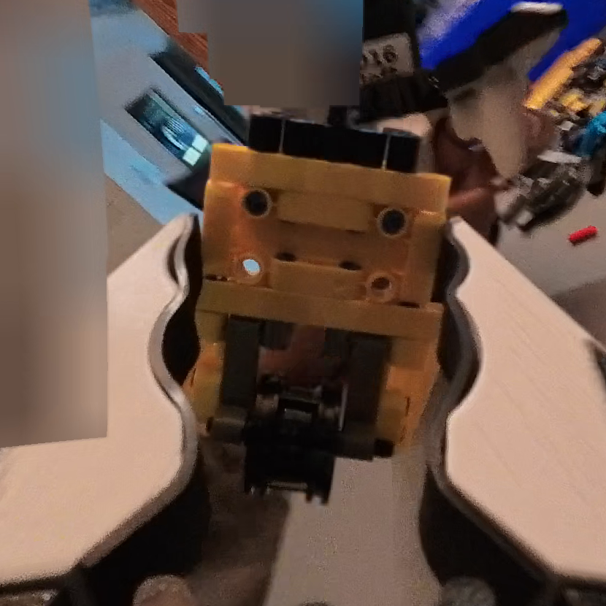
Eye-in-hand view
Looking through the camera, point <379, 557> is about 26.0 centimetres away.
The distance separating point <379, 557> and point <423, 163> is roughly 18.0 centimetres.
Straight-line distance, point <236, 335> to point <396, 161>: 5.5 centimetres.
